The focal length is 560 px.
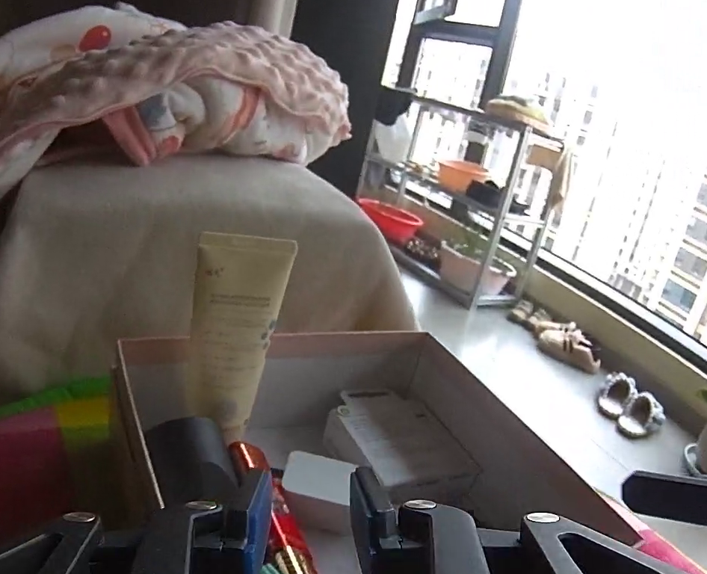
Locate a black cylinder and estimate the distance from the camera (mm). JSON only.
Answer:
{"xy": [190, 458], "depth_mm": 235}

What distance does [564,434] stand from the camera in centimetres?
153.2

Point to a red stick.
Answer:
(288, 525)

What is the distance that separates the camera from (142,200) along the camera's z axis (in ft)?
1.036

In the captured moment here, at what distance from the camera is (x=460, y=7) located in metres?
2.619

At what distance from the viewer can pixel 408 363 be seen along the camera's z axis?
0.361 meters

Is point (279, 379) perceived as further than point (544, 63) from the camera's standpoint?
No

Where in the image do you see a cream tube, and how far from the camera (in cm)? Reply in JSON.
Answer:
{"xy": [239, 316], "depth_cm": 25.9}

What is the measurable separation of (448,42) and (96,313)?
296.3 cm

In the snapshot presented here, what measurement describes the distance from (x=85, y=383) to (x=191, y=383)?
10.7 cm

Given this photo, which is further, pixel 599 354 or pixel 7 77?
pixel 599 354

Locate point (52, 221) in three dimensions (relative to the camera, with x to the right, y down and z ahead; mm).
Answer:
(-168, -40, 282)

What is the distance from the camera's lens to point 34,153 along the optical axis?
0.970 ft

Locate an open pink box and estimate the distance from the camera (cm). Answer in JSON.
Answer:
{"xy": [344, 338], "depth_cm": 33.4}

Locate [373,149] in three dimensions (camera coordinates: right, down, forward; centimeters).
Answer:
(10.5, -69.1, 275.2)

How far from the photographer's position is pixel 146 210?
31.6 cm

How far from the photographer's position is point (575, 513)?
248 millimetres

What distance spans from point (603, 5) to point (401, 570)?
104.98 inches

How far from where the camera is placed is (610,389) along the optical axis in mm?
1740

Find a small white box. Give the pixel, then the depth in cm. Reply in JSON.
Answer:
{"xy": [314, 488], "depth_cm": 26.7}

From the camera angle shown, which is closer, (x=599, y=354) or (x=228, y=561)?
(x=228, y=561)

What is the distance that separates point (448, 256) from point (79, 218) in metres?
2.114

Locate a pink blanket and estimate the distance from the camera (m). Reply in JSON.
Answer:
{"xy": [128, 84], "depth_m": 0.308}
